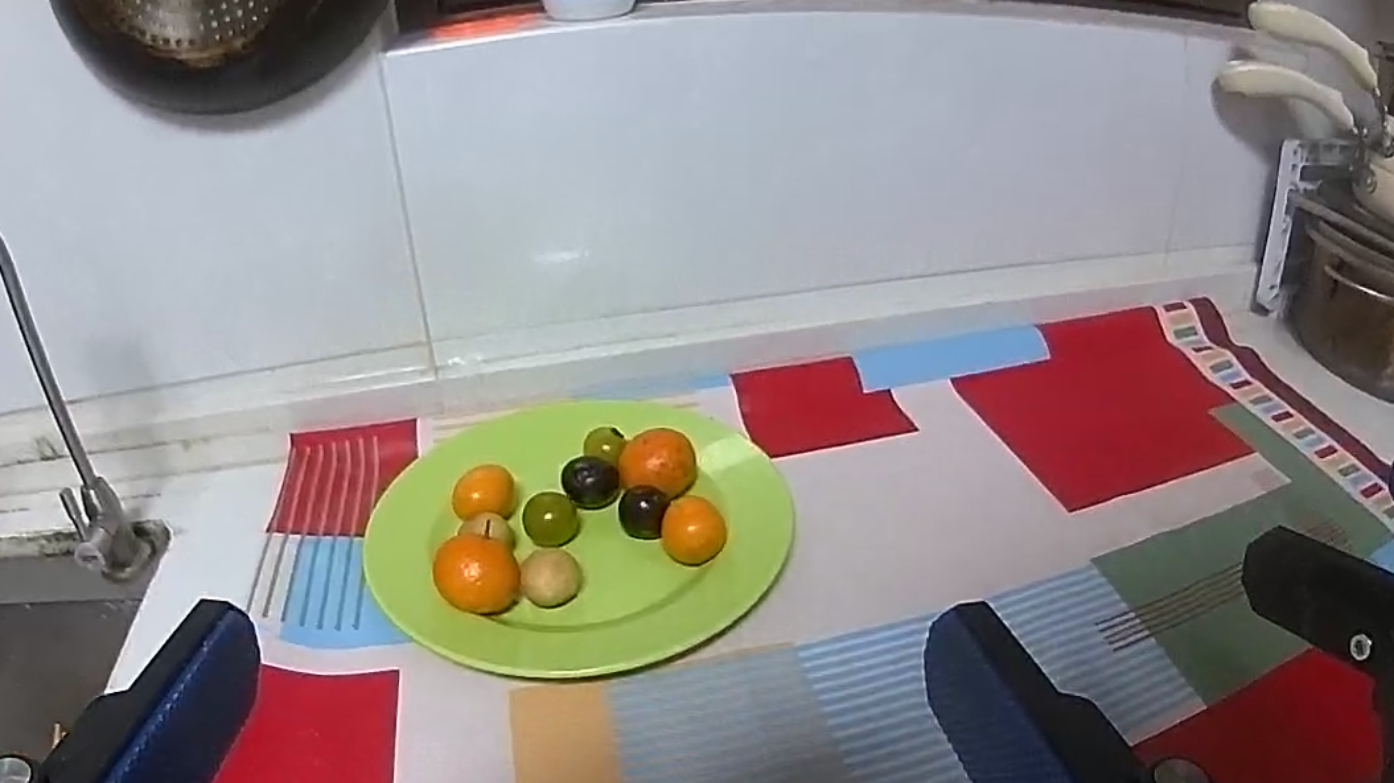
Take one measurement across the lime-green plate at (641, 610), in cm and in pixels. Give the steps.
True size ≈ 21.4 cm
Edges: (365, 540), (792, 540)
Size in the image = 792 - 365 = 427 px
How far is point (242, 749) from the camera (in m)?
0.295
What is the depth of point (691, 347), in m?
0.514
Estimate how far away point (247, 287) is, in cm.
47.5
